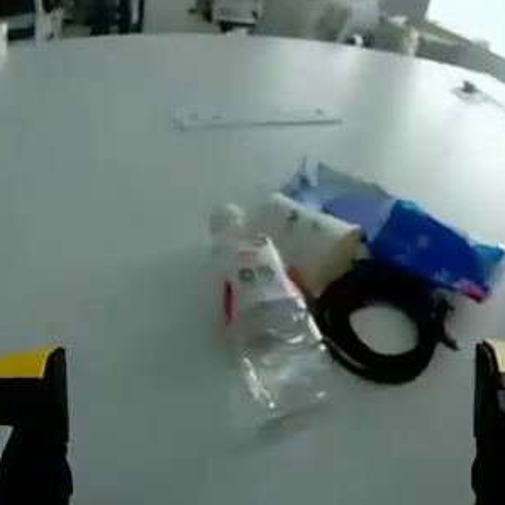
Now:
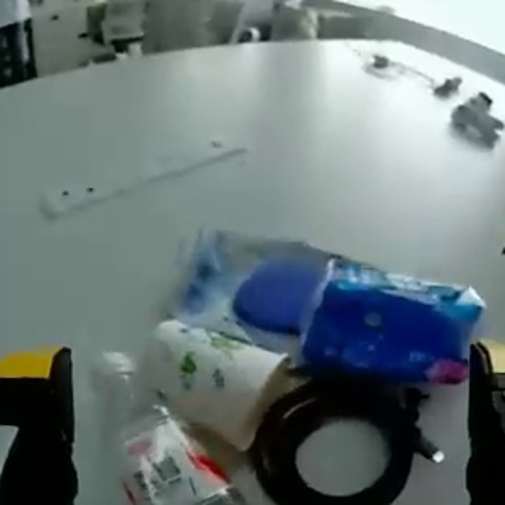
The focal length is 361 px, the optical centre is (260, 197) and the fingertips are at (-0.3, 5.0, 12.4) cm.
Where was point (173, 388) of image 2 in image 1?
[277, 231]
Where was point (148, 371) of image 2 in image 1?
[259, 219]
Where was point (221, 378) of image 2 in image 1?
[316, 226]
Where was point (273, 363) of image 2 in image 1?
[353, 228]
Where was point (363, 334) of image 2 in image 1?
[415, 248]
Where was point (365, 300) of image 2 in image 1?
[421, 224]
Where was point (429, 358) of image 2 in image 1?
[459, 278]
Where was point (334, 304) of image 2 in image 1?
[397, 222]
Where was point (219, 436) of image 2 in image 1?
[300, 279]
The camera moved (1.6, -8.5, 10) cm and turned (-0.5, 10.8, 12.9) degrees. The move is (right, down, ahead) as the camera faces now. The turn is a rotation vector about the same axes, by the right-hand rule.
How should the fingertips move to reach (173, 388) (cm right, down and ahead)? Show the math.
In image 1: (277, 231)
Lens distortion: too large to triangulate
Depth by eye ≈ 18.6 cm
Right of the camera ≈ -5.1 cm
Down from the camera ≈ 11.2 cm
Offset = (right, down, depth) − fingertips = (-5.1, 11.2, 18.6) − (-0.3, 5.0, 12.4) = (-4.8, 6.2, 6.2) cm
Between the fingers? no
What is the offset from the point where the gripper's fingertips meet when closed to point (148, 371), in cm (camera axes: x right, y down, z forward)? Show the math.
In image 1: (259, 219)
Lens distortion: too large to triangulate
Depth by eye ≈ 19.8 cm
Right of the camera ≈ -7.0 cm
Down from the camera ≈ 10.8 cm
Offset = (right, down, depth) − fingertips = (-7.0, 10.8, 19.8) − (-0.3, 5.0, 12.4) = (-6.7, 5.8, 7.4) cm
Between the fingers? no
